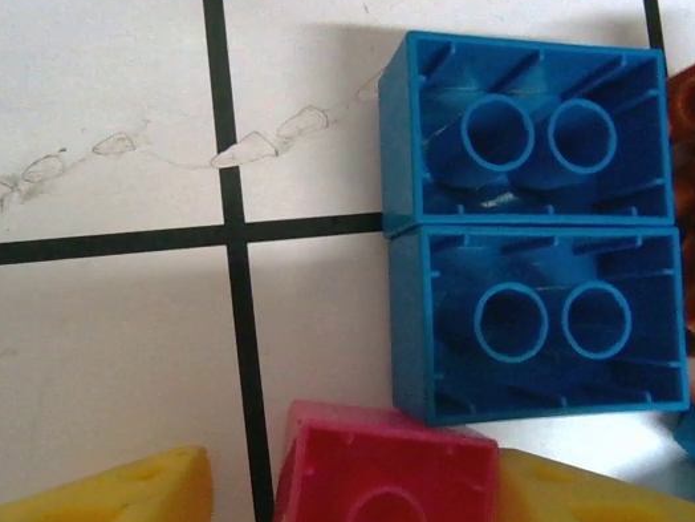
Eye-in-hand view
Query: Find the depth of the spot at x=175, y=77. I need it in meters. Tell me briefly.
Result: The camera is 0.101m from the spot at x=175, y=77.
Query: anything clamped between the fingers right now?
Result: No, jaws are open around a pink brick
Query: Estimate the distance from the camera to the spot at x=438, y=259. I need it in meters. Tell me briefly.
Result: About 0.102m.
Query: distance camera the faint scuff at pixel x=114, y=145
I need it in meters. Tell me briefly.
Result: 0.098m, roughly.
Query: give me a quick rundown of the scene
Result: Two blue toy bricks lie side by side with their hollow undersides facing up, and a pink one sits below them between the yellow gripper fingers. The surface is white with black grid lines and a trail of chipped marks at upper left. Something reddish-orange is partly visible at the right edge.
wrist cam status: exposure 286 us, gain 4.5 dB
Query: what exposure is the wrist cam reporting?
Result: 286 us
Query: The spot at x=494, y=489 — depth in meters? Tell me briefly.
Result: Looks like 0.081m.
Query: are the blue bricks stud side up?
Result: No, hollow side up
